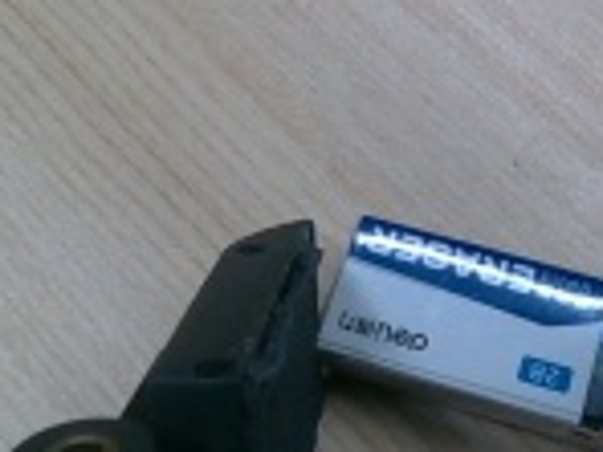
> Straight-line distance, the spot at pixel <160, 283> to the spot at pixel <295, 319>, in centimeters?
4.1 centimeters
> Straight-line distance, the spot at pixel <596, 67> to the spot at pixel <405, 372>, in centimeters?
5.4 centimeters
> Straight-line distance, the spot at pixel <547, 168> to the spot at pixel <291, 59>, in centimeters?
4.0 centimeters
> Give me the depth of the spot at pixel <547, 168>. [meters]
0.116 meters
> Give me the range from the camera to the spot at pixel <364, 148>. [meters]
0.121 meters
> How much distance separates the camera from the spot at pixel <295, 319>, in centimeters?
8.0 centimeters
